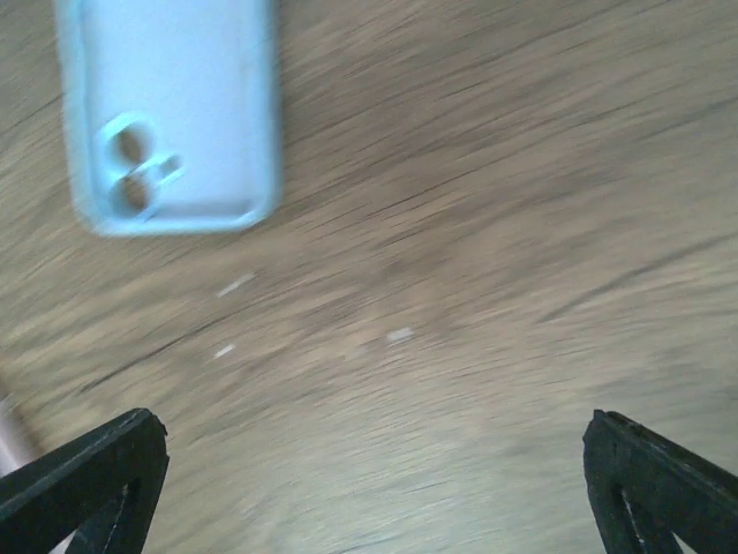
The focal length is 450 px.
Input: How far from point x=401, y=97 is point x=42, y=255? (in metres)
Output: about 0.162 m
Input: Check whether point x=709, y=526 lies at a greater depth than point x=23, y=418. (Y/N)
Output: N
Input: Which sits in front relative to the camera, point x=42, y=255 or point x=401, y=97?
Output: point x=401, y=97
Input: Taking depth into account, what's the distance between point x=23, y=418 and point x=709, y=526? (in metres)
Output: about 0.240 m
